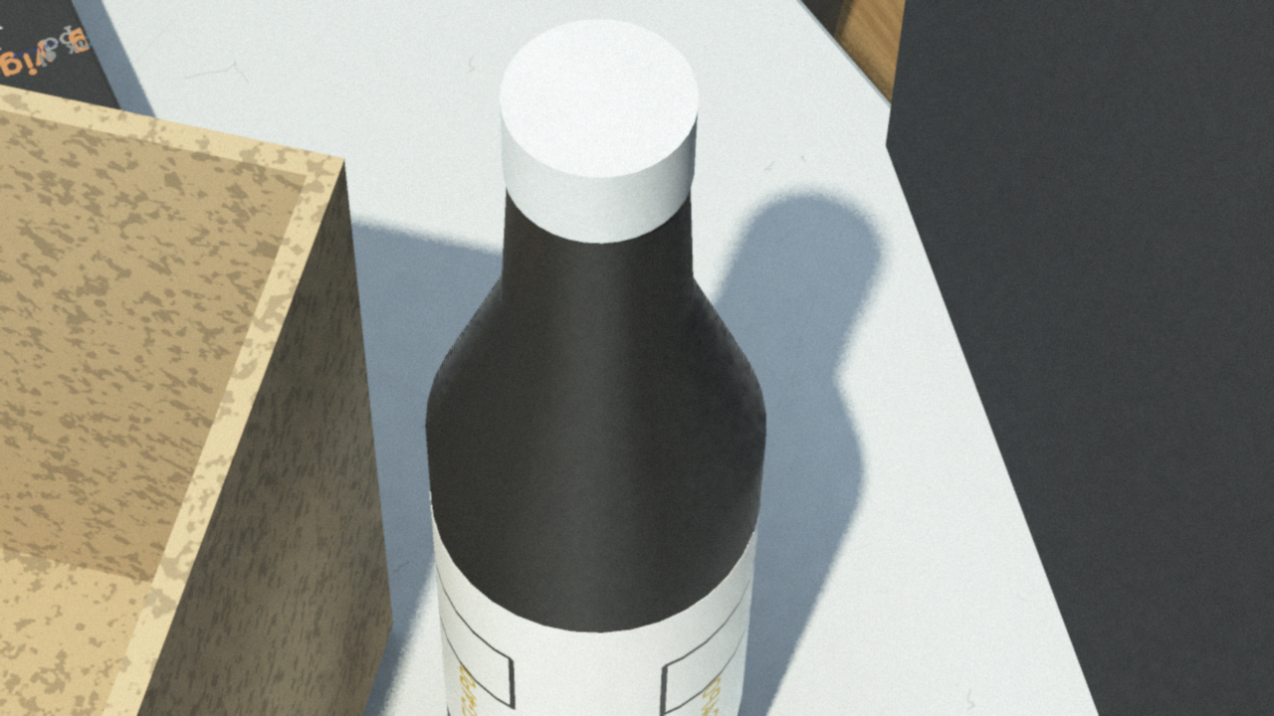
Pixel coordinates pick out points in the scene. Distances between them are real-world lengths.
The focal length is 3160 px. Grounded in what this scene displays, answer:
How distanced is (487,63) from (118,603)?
0.559 ft

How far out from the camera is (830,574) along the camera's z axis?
695 mm

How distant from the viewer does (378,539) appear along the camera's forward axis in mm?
648

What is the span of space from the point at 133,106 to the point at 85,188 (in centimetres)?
20.5

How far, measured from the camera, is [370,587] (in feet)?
2.135

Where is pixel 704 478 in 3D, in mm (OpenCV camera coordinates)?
(11, 21, 535)

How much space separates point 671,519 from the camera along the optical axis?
0.535m

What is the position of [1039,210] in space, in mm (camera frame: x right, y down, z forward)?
(71, -26, 552)

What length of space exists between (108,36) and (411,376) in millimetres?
125

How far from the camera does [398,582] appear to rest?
27.27 inches

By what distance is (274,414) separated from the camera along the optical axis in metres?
0.532

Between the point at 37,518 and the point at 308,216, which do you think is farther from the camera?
the point at 37,518

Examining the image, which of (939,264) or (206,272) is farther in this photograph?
(939,264)

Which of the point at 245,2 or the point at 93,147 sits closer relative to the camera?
the point at 93,147

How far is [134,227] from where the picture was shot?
56.8 cm

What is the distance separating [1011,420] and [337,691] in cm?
14.9

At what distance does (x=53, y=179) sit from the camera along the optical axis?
56.1cm

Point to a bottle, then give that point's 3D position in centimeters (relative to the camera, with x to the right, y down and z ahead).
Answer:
(595, 412), at (-0.7, 0.9, 51.7)
